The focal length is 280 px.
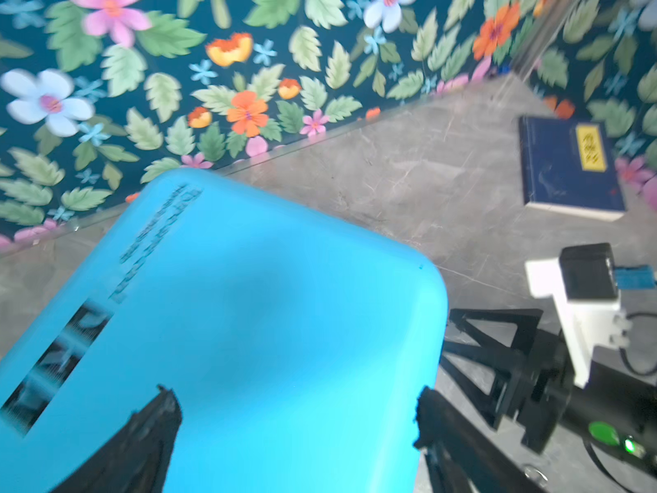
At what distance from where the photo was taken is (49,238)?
44.9 centimetres

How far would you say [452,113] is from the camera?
1.889 feet

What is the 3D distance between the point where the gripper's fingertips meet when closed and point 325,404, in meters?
0.09

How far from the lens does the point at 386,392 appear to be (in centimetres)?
18.1

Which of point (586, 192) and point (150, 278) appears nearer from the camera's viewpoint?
point (150, 278)

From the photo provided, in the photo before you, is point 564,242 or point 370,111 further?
point 370,111

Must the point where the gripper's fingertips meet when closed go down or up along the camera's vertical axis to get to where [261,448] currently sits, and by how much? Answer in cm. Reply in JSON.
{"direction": "down", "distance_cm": 6.4}

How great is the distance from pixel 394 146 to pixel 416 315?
0.41 metres

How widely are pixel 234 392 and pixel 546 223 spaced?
52.6 cm

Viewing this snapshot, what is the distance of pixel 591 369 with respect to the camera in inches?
9.07

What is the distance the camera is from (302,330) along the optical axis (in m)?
0.19

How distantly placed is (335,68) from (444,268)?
1.180 ft

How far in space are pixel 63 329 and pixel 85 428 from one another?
6.8cm

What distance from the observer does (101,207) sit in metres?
0.48

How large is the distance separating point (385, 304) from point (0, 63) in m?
0.49

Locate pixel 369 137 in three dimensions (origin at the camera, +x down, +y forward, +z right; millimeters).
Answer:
(-198, 549, 76)

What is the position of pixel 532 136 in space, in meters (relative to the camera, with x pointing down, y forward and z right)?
(-0.185, 0.539, 0.363)

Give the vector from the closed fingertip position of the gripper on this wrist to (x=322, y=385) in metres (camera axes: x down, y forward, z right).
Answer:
(0.034, 0.087, 0.006)

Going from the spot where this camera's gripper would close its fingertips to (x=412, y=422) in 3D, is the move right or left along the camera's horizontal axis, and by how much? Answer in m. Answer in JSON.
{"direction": "right", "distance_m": 0.063}

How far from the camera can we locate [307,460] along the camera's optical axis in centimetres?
16.4

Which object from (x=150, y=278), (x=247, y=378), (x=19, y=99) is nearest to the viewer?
(x=247, y=378)

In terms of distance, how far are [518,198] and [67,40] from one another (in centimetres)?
67.3

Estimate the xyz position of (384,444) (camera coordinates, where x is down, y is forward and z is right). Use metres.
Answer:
(0.113, 0.170, 0.033)

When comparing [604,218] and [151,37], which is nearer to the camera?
[151,37]

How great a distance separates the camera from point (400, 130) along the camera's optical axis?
1.829ft

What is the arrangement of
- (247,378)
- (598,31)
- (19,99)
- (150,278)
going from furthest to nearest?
(598,31), (19,99), (150,278), (247,378)

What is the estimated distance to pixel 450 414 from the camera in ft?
0.27
